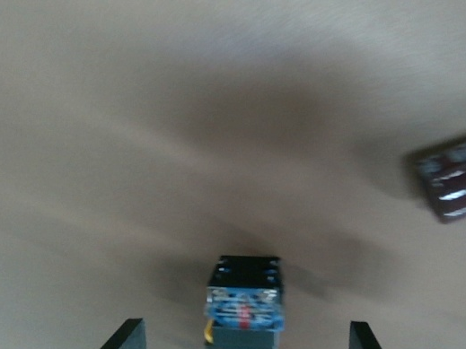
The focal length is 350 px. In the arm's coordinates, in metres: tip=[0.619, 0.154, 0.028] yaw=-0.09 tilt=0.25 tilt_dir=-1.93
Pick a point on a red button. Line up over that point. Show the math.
Red button: pixel (244, 331)
Spot straight below the gripper: (251, 324)
Error right in the image ≈ -0.004 m
Error up in the image ≈ -0.004 m
Image right, in the arm's axes = (cos(yaw), sin(yaw)) = (cos(-0.09), sin(-0.09)) = (0.996, -0.090)
Image up, in the arm's axes = (-sin(yaw), cos(yaw)) = (0.090, 0.996)
Move = error right * image right + error up * image up = -0.004 * (0.996, -0.090) + (-0.004) * (0.090, 0.996) = (-0.004, -0.004) m
Goal = tip + move = (0.619, 0.154) + (-0.004, -0.004) = (0.615, 0.150) m
Length of the move = sqrt((-0.004)^2 + (-0.004)^2) = 0.006 m
Lined up to begin with (within 0.02 m)? 0.006 < 0.02, so yes
